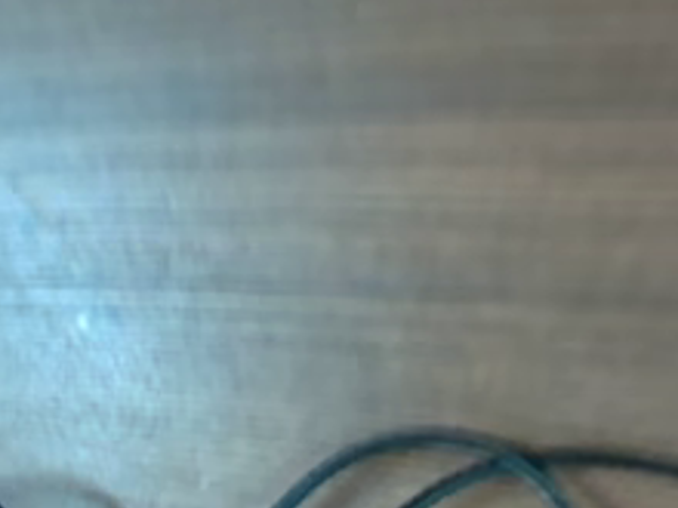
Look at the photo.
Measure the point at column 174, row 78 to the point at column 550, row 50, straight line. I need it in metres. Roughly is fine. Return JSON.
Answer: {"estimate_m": 0.09}
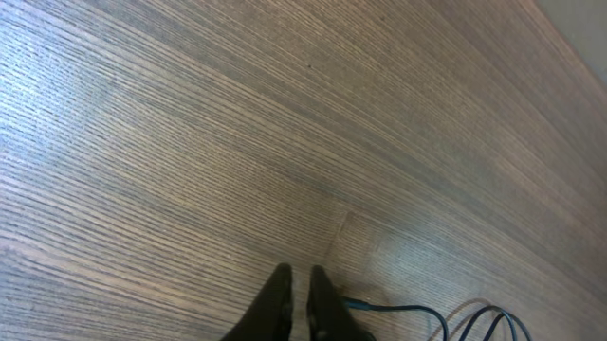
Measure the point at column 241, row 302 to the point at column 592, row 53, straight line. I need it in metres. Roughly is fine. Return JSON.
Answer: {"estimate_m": 0.45}
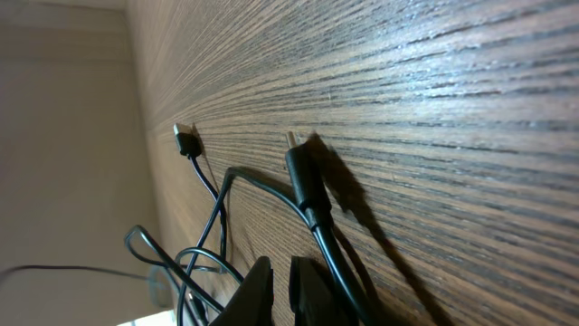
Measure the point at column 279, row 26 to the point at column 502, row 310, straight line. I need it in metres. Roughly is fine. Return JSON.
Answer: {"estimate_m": 0.08}
